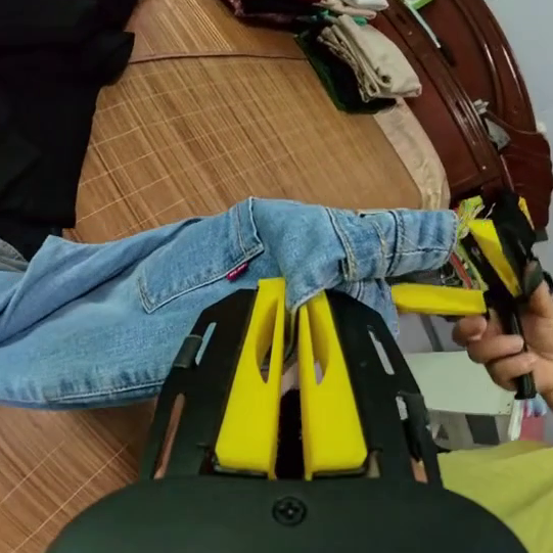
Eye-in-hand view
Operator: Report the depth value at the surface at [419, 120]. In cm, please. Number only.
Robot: 98.8
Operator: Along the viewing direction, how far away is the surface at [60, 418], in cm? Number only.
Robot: 28.7
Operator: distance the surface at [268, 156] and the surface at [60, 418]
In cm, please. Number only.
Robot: 59.9
